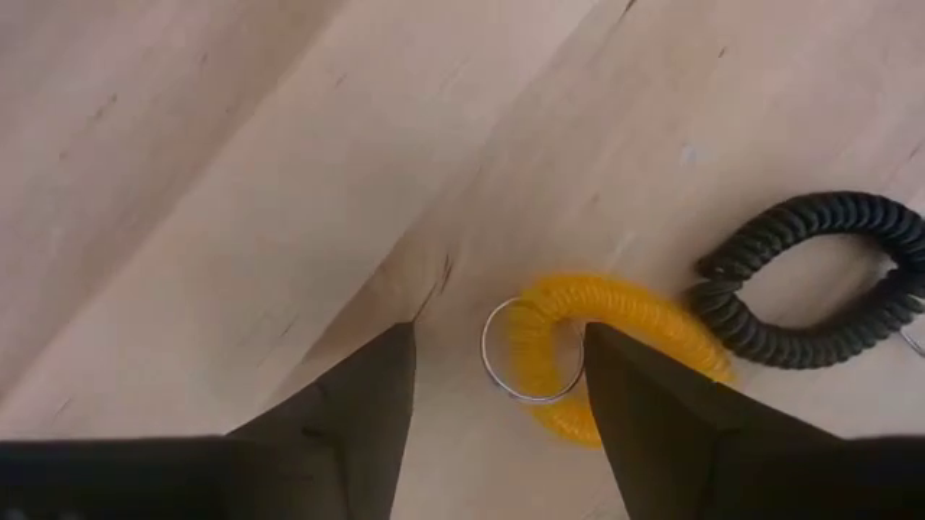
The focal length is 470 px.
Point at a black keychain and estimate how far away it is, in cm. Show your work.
Pixel: (817, 295)
Edges: (807, 195), (807, 367)
Apparent size = 367 - 195 = 172 px
True size ≈ 4.3 cm
Depth = focal length × true size / apparent size = 470 × 4.3 / 172 = 11.8 cm
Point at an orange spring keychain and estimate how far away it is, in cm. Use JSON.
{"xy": [630, 305], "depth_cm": 10.7}
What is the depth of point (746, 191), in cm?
11.5
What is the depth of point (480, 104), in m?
0.106
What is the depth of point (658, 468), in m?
0.074
